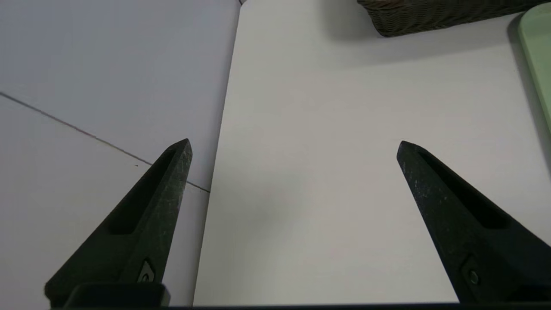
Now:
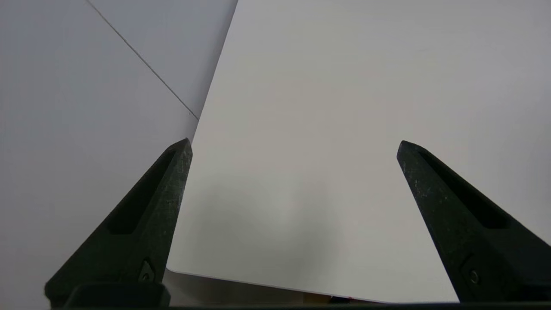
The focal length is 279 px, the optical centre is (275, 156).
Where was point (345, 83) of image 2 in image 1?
[335, 167]
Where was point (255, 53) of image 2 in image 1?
[253, 125]
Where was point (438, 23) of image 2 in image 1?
[414, 108]
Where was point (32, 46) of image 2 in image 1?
[81, 210]
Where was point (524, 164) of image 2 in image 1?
hidden
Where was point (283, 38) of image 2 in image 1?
[278, 111]
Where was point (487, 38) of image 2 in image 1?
[455, 130]
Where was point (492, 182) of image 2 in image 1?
hidden
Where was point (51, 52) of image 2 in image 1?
[93, 207]
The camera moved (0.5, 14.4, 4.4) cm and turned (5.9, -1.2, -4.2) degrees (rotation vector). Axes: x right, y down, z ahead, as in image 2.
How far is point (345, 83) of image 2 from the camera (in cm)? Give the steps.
Same point in image 1: (335, 167)
Lens distortion: small
Without the rotation = (335, 167) rotated by (-5.9, 1.2, 4.2) degrees = (340, 201)
Shift in y = 201 - 83 = 118 px
Pixels from centre = 201 - 156 = 45 px
Depth = (focal length × move down - pixels from centre × move ahead) / shift = (279 × 14.4 - 45 × 4.4) / 118 = (4017.6 - 198) / 118 = 3819.6 / 118 = 32.4 cm
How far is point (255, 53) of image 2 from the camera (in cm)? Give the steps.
Same point in image 1: (253, 125)
Lens distortion: small
Without the rotation = (253, 125) rotated by (-5.9, 1.2, 4.2) degrees = (260, 153)
Shift in y = 153 - 53 = 100 px
Pixels from centre = 153 - 156 = -3 px
Depth = (focal length × move down - pixels from centre × move ahead) / shift = (279 × 14.4 - (-3) × 4.4) / 100 = (4017.6 - (-13.2)) / 100 = 4030.8 / 100 = 40.3 cm
